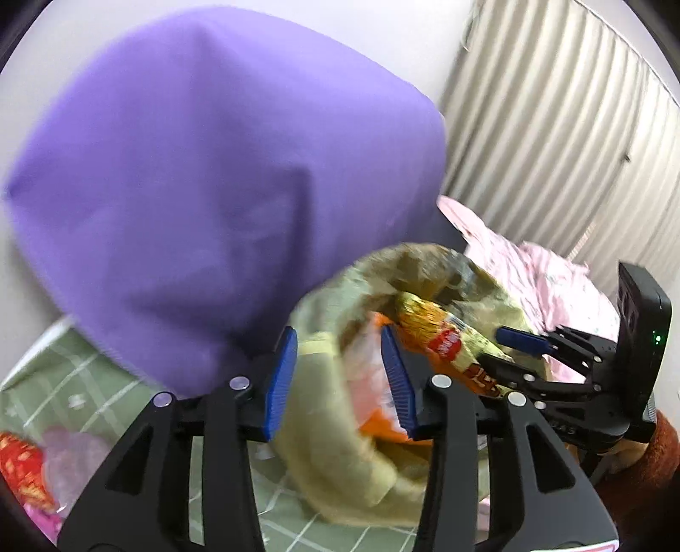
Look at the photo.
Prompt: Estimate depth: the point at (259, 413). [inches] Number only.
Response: 2.7

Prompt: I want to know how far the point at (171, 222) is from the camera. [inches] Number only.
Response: 6.0

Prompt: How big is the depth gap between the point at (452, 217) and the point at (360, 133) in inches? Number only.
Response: 24.0

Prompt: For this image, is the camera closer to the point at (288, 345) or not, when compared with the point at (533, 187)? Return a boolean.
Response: True

